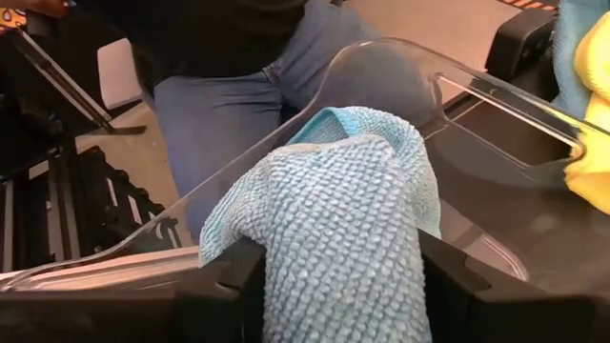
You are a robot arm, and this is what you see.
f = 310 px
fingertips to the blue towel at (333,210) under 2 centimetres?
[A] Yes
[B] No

[B] No

